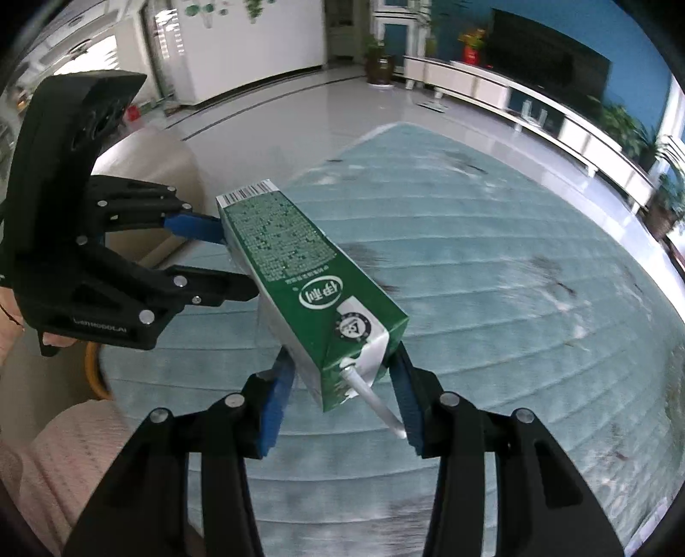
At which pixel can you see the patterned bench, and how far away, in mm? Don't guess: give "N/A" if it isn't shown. N/A
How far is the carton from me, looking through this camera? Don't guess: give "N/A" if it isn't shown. The carton sits about 111mm away.
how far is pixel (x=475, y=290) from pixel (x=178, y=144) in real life 1022mm
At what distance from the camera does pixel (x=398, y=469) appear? Pixel (x=398, y=469) sits about 167mm away.
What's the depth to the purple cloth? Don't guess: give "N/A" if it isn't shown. N/A
